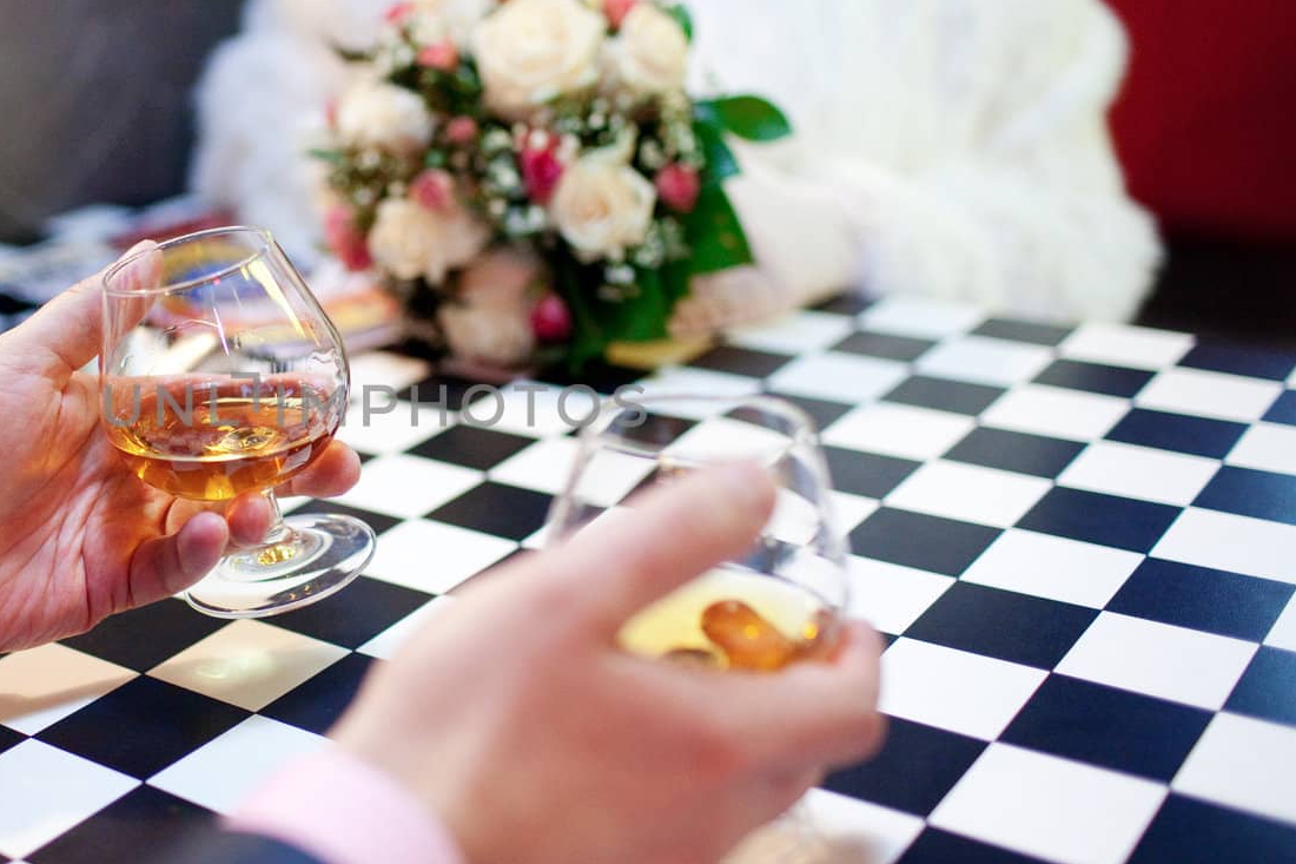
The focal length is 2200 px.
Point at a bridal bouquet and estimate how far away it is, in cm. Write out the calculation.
Position in the image: (536, 162)
Edge pixels: (317, 151), (788, 132)
Size in the image = √((788 − 317)² + (151 − 132)²) = 471 px
Real size ≈ 21.5 cm
Depth = focal length × real size ÷ size in the image = 2200 × 21.5 ÷ 471 = 100.4 cm
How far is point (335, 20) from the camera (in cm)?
127.6
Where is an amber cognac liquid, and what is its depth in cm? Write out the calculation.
Position in the image: (223, 441)
Edge pixels: (117, 450), (336, 428)
Size in the image = √((336 − 117)² + (450 − 428)²) = 220 px
Real size ≈ 7.2 cm
Depth = focal length × real size ÷ size in the image = 2200 × 7.2 ÷ 220 = 72.0 cm
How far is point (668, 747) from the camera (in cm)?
54.4
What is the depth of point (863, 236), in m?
1.084
